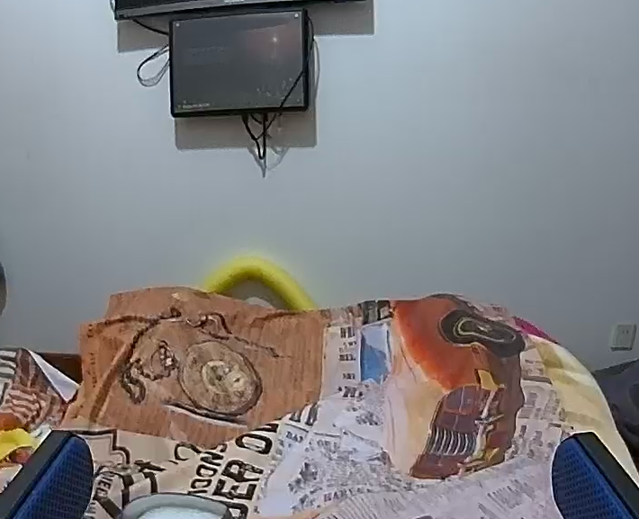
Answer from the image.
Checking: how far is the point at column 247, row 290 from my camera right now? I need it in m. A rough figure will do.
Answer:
About 1.65 m.
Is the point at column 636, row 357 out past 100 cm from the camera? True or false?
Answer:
True
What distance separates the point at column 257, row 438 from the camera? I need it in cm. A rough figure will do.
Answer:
That's 59 cm.
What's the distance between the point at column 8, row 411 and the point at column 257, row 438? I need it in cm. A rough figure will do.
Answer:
They're about 72 cm apart.
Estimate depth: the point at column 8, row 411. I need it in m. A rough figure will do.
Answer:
Its depth is about 1.00 m.
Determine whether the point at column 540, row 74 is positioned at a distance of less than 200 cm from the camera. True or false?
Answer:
True
